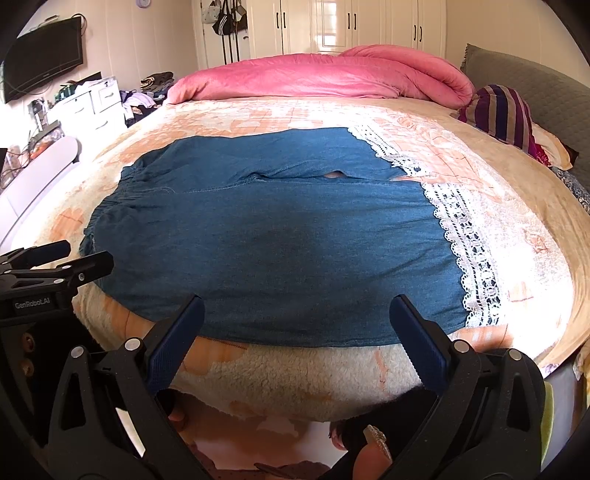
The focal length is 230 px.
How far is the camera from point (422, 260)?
18.3cm

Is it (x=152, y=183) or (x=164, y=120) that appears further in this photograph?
(x=164, y=120)

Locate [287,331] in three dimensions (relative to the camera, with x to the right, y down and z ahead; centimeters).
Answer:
(-0.5, 6.7, 14.7)

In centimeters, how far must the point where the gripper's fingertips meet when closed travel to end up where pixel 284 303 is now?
3.7

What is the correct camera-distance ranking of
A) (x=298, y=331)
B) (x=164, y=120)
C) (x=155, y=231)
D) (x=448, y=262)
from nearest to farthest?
(x=298, y=331), (x=448, y=262), (x=155, y=231), (x=164, y=120)

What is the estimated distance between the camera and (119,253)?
194mm

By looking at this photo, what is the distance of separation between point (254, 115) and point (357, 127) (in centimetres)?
28.0

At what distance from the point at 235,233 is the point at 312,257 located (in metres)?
0.080

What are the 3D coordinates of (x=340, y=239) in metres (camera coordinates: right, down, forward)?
(0.042, 0.005, 0.208)

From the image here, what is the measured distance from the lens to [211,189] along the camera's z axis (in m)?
0.274

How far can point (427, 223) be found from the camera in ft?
0.708

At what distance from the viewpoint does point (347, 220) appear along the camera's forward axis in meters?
0.225

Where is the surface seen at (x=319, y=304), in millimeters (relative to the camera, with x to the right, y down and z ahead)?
(18, 51, 160)

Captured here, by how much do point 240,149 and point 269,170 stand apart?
0.110m

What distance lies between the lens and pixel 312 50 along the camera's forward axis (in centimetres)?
202.4

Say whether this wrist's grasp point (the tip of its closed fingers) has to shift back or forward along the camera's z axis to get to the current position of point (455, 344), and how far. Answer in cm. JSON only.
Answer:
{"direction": "back", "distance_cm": 6.9}

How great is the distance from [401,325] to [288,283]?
0.335 ft

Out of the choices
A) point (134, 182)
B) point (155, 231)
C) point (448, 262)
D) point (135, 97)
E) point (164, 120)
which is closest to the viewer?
point (448, 262)

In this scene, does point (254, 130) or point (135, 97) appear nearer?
point (254, 130)

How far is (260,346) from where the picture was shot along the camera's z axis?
16.0 centimetres

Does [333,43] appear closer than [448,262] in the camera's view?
No

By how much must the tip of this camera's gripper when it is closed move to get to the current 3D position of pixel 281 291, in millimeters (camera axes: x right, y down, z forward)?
(-12, 8, 42)

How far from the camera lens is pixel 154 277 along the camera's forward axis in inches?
7.23

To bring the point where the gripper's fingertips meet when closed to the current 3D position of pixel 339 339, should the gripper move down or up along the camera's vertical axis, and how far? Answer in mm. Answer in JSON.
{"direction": "down", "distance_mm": 37}

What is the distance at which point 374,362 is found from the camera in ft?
0.483

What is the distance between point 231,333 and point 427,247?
0.624ft

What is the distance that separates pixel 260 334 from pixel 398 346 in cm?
10.7
